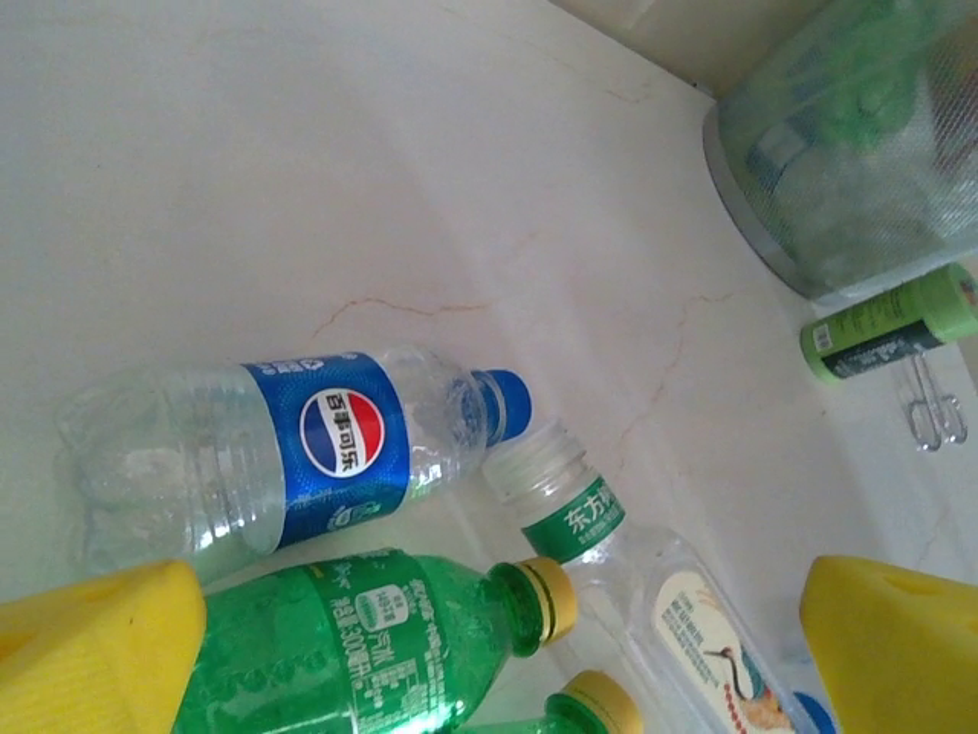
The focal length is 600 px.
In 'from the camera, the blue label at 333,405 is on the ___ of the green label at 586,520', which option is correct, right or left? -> Left.
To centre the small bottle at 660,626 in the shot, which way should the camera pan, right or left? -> Right.
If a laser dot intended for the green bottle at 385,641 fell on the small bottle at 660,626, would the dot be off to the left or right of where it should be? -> Right.
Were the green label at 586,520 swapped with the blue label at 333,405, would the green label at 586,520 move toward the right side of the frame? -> No.
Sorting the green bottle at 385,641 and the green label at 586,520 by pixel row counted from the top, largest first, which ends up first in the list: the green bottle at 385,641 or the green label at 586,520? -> The green bottle.
